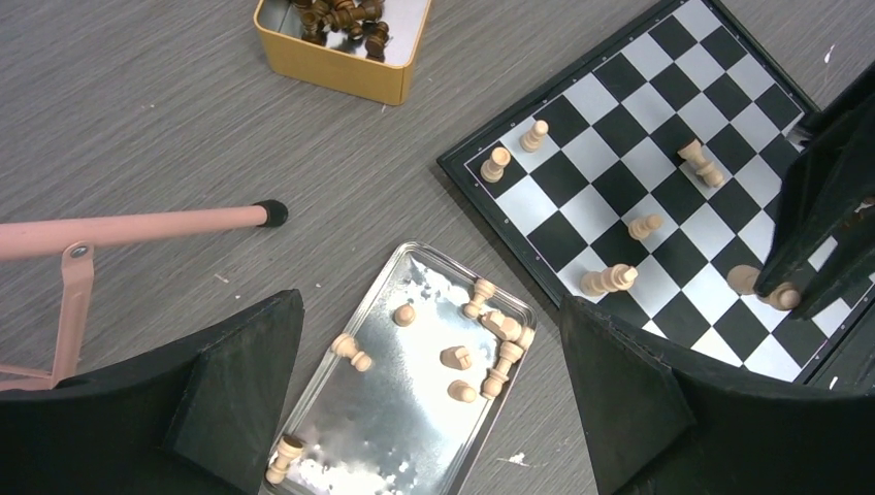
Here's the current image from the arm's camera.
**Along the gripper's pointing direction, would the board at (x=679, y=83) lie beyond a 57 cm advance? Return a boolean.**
false

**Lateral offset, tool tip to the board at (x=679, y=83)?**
right 21.4 cm

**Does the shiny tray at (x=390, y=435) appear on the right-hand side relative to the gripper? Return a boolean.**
false

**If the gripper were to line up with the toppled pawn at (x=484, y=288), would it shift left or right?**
right

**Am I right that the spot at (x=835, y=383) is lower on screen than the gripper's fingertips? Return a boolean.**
true

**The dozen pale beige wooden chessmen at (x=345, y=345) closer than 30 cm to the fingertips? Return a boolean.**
true

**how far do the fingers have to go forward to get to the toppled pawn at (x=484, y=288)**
10.4 cm

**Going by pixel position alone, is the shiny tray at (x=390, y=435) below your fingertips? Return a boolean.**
true

